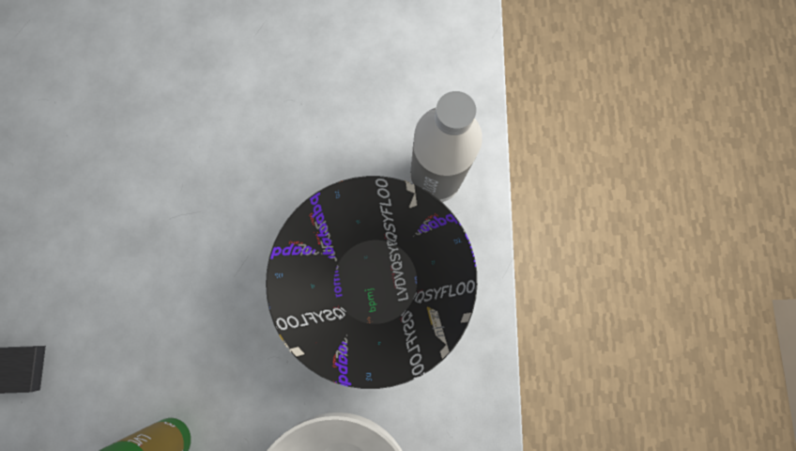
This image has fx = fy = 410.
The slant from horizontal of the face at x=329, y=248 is 51 deg.
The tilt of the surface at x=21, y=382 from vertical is 90 deg.
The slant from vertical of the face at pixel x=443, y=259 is 39 deg.
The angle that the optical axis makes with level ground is 79 deg.
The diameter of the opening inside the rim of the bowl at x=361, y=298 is 0.19m.
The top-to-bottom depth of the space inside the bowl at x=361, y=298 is 0.06m.
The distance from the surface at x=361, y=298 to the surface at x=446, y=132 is 0.21m.
